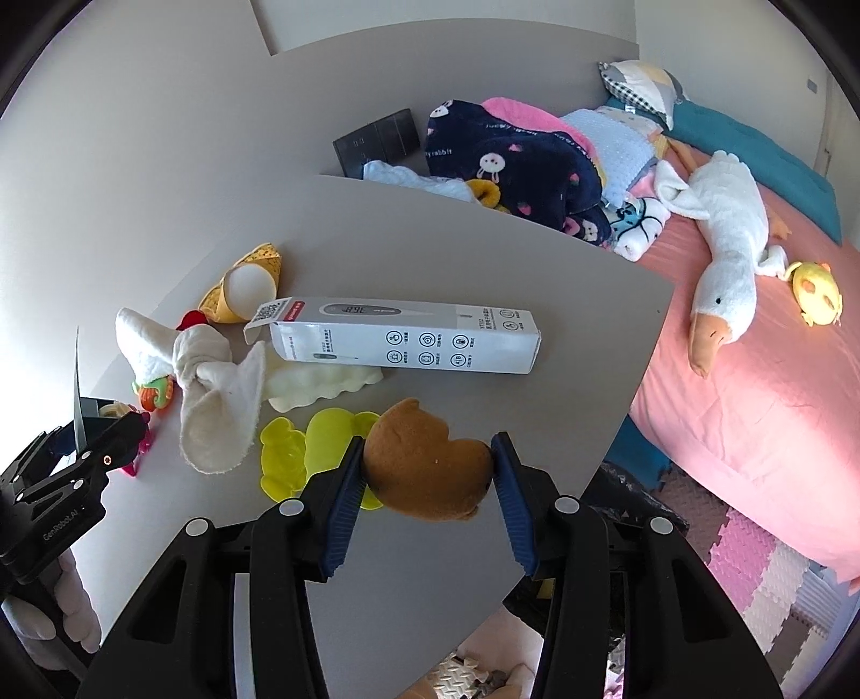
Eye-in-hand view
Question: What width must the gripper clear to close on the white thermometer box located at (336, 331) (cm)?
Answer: around 3.5 cm

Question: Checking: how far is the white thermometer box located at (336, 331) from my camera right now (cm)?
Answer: around 16.6 cm

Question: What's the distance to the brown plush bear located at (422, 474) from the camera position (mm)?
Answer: around 100 mm

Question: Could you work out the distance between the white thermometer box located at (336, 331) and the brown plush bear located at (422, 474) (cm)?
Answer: around 9.6 cm

